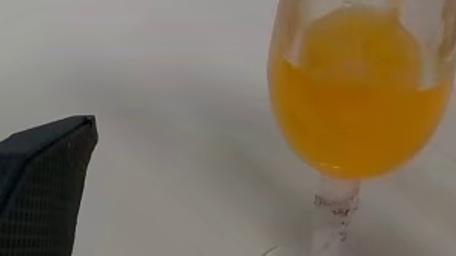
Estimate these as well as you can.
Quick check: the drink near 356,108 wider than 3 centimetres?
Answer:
Yes.
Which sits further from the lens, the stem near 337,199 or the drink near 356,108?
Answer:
The stem.
